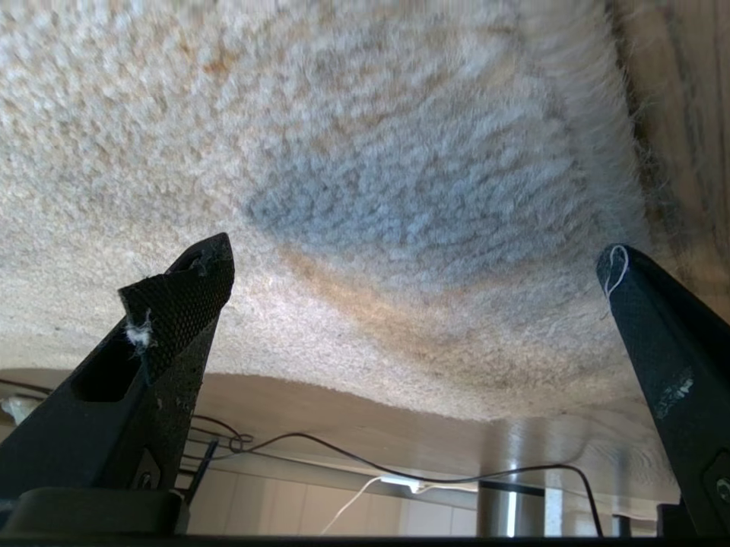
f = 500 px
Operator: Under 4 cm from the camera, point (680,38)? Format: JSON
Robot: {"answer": false}
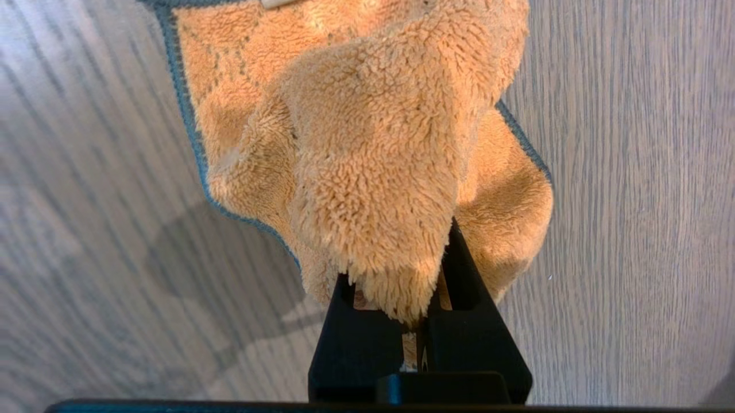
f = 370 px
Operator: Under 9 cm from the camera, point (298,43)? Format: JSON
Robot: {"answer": false}
